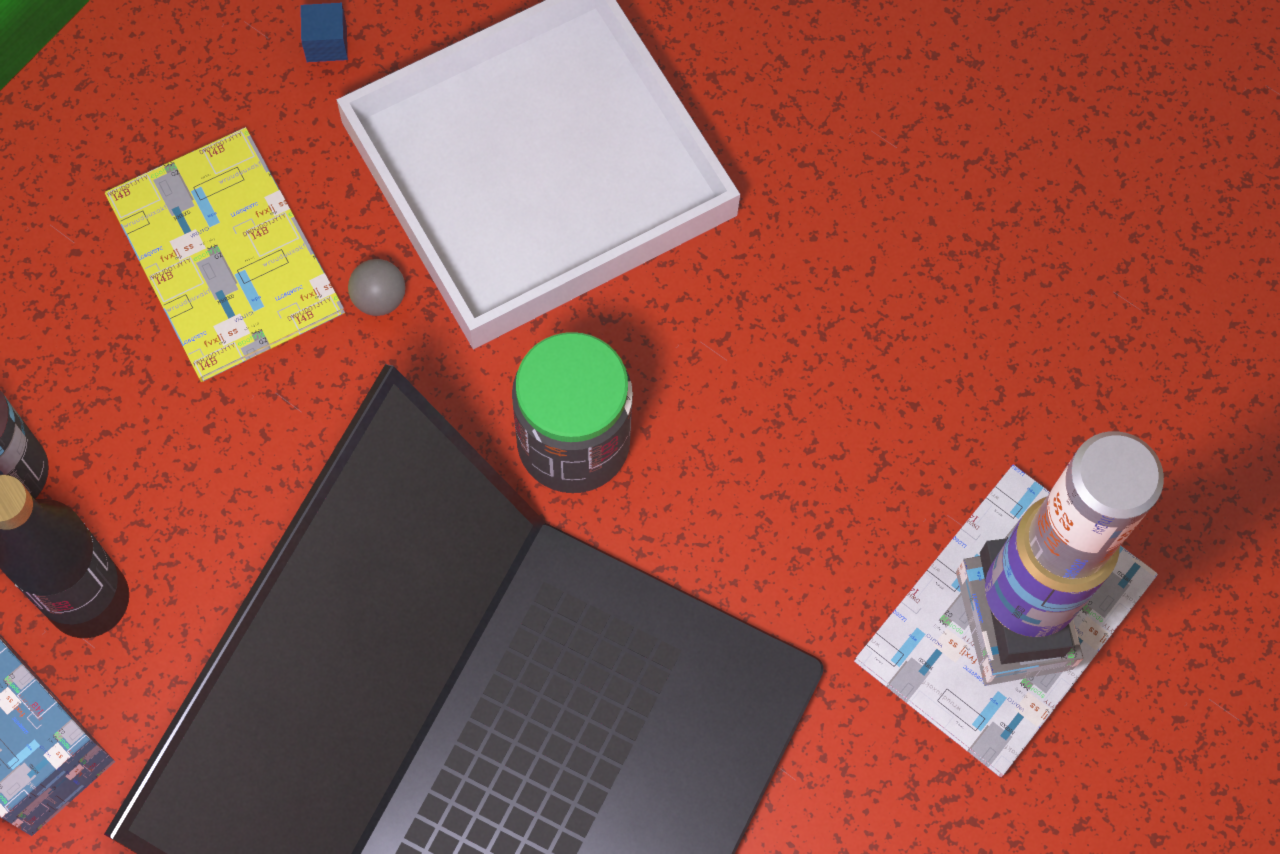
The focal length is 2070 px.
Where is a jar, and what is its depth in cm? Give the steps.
Position in the image: (572, 412)
Edges: (514, 412), (631, 412)
Span in pixels = 631 - 514 = 117 px
Actual span ≈ 8.1 cm
Depth = focal length * actual span / span in pixels = 2070 * 8.1 / 117 = 143.3 cm
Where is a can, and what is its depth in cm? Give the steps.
Position in the image: (1095, 504)
Edges: (1060, 477), (1129, 532)
Span in pixels = sqrt((1129 - 1060)^2 + (532 - 477)^2) = 88 px
Actual span ≈ 5.1 cm
Depth = focal length * actual span / span in pixels = 2070 * 5.1 / 88 = 120.0 cm
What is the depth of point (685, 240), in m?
1.60
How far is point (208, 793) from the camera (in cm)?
129.8
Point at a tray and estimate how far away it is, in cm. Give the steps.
Position in the image: (537, 161)
Edges: (402, 225), (672, 89)
Span in pixels = sqrt((672 - 402)^2 + (225 - 89)^2) = 302 px
Actual span ≈ 23.5 cm
Depth = focal length * actual span / span in pixels = 2070 * 23.5 / 302 = 161.1 cm
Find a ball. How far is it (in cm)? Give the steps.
Position in the image: (376, 287)
Edges: (348, 287), (404, 287)
Span in pixels = 404 - 348 = 56 px
Actual span ≈ 4.1 cm
Depth = focal length * actual span / span in pixels = 2070 * 4.1 / 56 = 151.6 cm
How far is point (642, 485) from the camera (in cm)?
153.1
